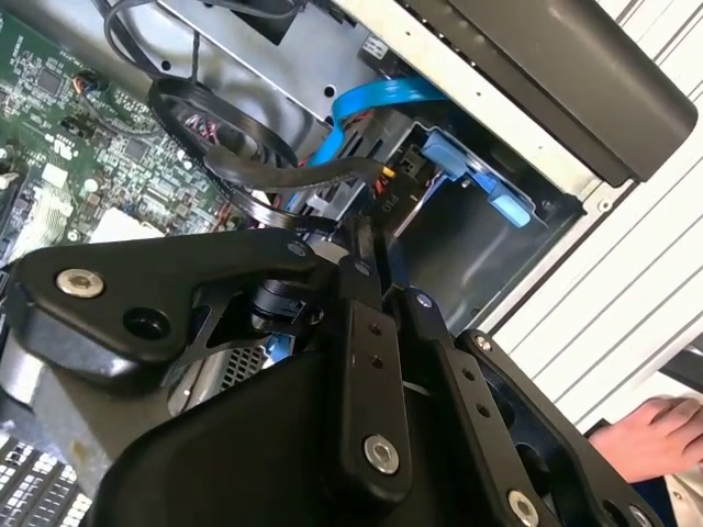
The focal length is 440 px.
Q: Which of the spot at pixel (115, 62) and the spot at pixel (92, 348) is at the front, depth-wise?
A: The spot at pixel (92, 348)
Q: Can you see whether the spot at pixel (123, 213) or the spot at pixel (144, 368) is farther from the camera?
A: The spot at pixel (123, 213)
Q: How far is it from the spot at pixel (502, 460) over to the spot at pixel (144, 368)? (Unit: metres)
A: 0.061 meters
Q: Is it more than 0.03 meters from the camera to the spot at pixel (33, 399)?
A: Yes
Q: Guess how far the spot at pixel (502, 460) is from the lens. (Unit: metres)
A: 0.073 meters
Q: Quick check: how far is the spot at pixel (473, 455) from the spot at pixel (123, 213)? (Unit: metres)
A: 0.291 meters
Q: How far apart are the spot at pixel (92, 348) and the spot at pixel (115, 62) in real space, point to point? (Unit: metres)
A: 0.271 meters
